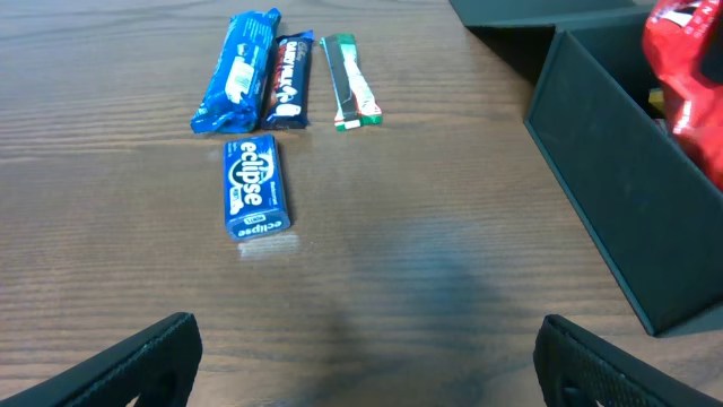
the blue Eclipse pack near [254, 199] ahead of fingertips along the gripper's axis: 0.144 meters
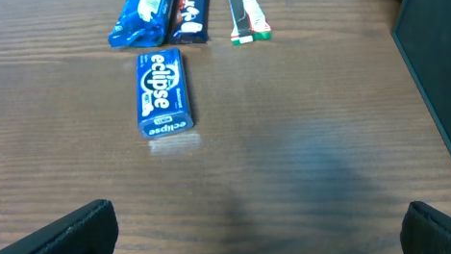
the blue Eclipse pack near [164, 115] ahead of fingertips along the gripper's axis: 0.136 meters
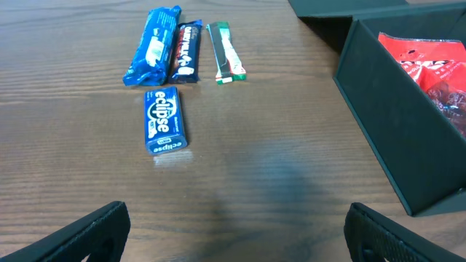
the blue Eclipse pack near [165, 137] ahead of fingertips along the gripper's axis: 0.136 meters
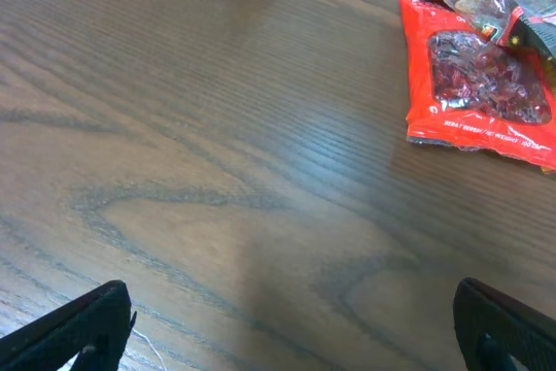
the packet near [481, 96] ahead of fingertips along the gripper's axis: 0.140 meters
